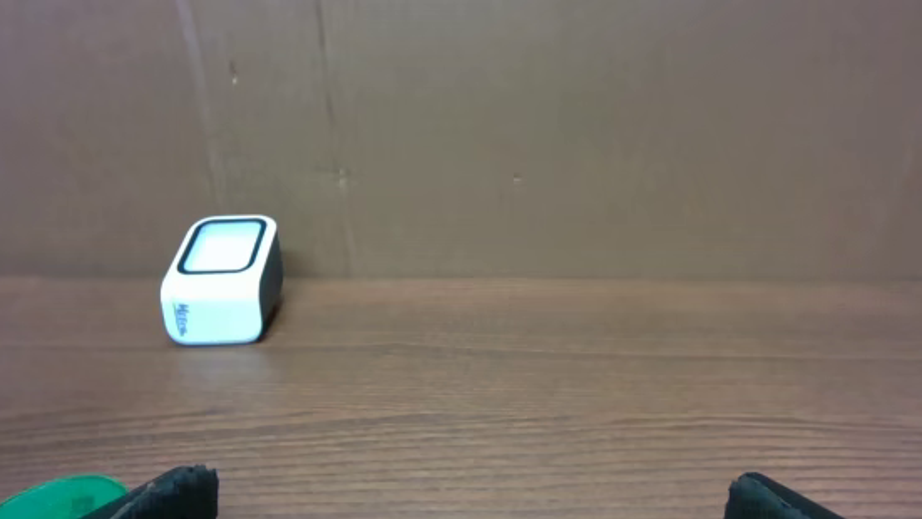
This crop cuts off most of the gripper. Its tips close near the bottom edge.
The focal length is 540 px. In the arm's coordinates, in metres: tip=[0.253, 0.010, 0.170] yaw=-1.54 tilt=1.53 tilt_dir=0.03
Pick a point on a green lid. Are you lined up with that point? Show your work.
Green lid: at (59, 501)
Going straight down, the gripper lands: below the picture
Gap right in the picture: about -0.176 m
Gap up in the picture: about 0.093 m
Picture right, in the arm's axes = (cos(yaw), sin(yaw)) = (cos(-1.54), sin(-1.54)) = (0.031, -1.000)
Picture up, in the arm's axes = (-sin(yaw), cos(yaw)) = (1.000, 0.031)
Move = gap right * picture right + gap up * picture up = -0.176 * (0.031, -1.000) + 0.093 * (1.000, 0.031) = (0.088, 0.179) m
Target = tip + move = (0.253, 0.010) + (0.088, 0.179) = (0.341, 0.189) m
Length of the move = sqrt(0.088^2 + 0.179^2) = 0.199 m
Lined up (within 0.02 m)? 0.199 >= 0.02, so no
